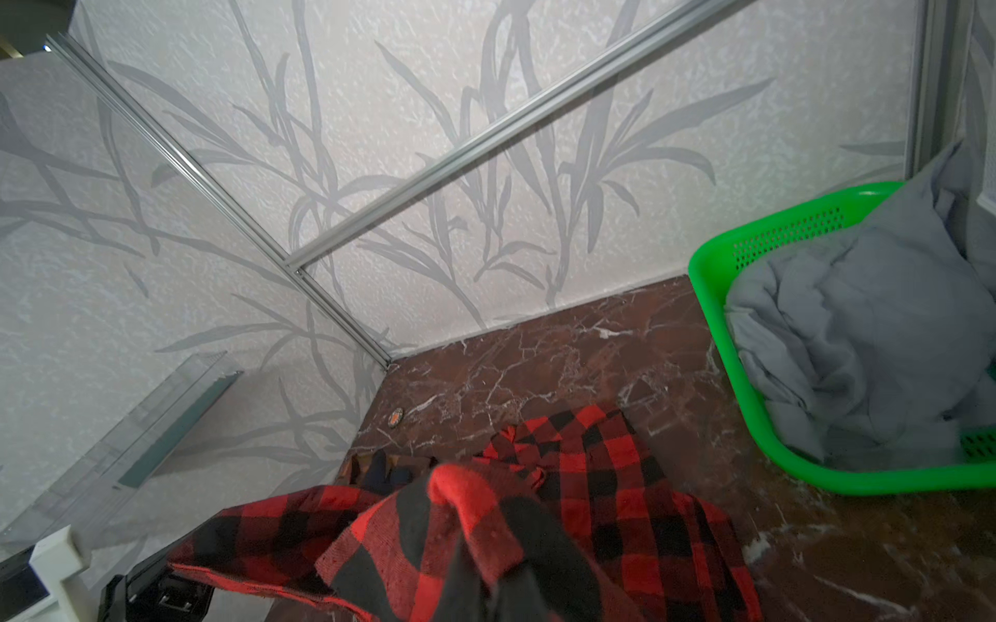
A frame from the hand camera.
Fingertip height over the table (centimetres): 41
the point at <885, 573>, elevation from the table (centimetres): 0
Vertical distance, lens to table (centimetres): 49
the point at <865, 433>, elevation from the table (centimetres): 3
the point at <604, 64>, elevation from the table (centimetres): 38
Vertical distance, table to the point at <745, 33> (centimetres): 32
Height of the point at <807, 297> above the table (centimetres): 6
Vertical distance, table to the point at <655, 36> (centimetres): 38
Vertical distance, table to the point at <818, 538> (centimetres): 0
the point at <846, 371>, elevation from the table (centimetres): 5
